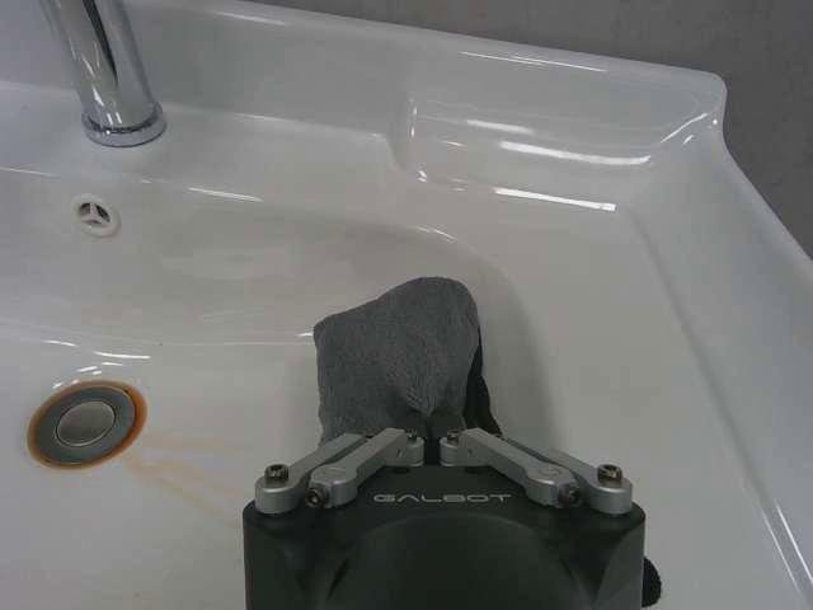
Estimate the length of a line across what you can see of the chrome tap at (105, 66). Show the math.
True size ≈ 4.1 cm
Edges: (74, 78), (139, 55)
Size in pixels = √((139 - 74)² + (78 - 55)²) = 69 px
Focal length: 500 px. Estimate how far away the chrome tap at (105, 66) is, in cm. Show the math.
Depth = focal length · true size / size in pixels = 500 · 4.1 / 69 = 29.7 cm
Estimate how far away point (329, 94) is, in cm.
34.5
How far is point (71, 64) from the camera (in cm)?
29.1
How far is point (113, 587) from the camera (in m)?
0.258
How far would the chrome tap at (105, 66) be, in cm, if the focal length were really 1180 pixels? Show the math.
Depth = focal length · true size / size in pixels = 1180 · 4.1 / 69 = 70.1 cm
